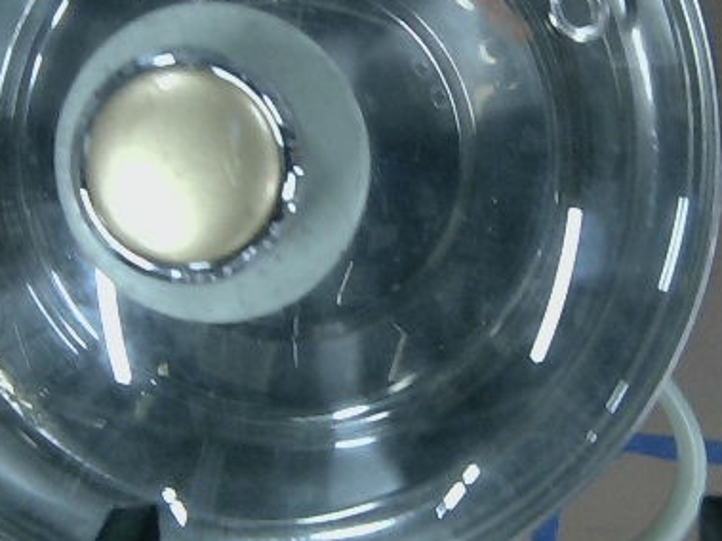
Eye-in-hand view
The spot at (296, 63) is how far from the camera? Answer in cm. 19 centimeters
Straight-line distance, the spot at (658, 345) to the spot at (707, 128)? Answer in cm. 6 centimeters
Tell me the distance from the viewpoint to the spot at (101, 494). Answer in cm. 24 centimeters
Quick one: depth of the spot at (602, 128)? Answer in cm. 25 centimeters
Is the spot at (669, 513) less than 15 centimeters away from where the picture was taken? No
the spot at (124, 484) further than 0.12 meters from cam Yes
